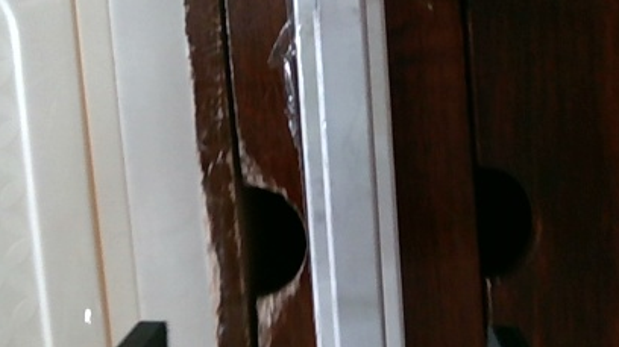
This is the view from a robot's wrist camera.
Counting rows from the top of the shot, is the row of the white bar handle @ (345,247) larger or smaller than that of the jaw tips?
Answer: smaller
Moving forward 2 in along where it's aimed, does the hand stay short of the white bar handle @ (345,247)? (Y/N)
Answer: N
